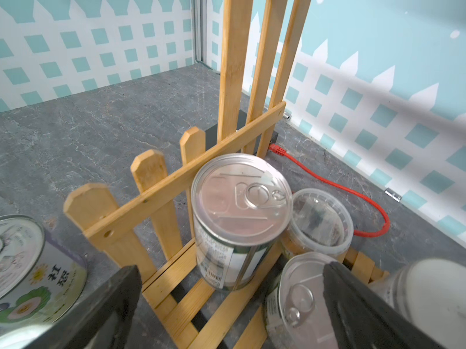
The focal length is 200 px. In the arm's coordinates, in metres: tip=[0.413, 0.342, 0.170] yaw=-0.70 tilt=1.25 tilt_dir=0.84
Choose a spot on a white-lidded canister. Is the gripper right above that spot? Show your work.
White-lidded canister: at (453, 304)
Where the gripper would land: (216, 329)
Error right in the picture ≈ 0.153 m
Error up in the picture ≈ 0.003 m
Picture right, in the arm's axes = (cos(yaw), sin(yaw)) = (cos(-0.70), sin(-0.70)) = (0.765, -0.644)
Picture up, in the arm's axes = (-sin(yaw), cos(yaw)) = (0.644, 0.765)
Move = error right · picture right + error up · picture up = 0.153 · (0.765, -0.644) + 0.003 · (0.644, 0.765) = (0.119, -0.096) m
New position = tip + move = (0.413, 0.342) + (0.119, -0.096) = (0.532, 0.246) m
Distance to move = √(0.119² + (-0.096)²) = 0.153 m
Lined up (within 0.02 m)? 0.153 ≥ 0.02, so no
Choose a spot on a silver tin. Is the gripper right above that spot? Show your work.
Silver tin: at (298, 322)
Where the gripper would land: (216, 329)
Error right in the picture ≈ 0.059 m
Error up in the picture ≈ -0.002 m
Picture right, in the arm's axes = (cos(yaw), sin(yaw)) = (cos(-0.70), sin(-0.70)) = (0.765, -0.644)
Picture up, in the arm's axes = (-sin(yaw), cos(yaw)) = (0.644, 0.765)
Move = error right · picture right + error up · picture up = 0.059 · (0.765, -0.644) + (-0.002) · (0.644, 0.765) = (0.044, -0.040) m
New position = tip + move = (0.413, 0.342) + (0.044, -0.040) = (0.457, 0.302) m
Distance to move = √(0.044² + (-0.040)²) = 0.059 m
Lined up (within 0.02 m)? 0.059 ≥ 0.02, so no
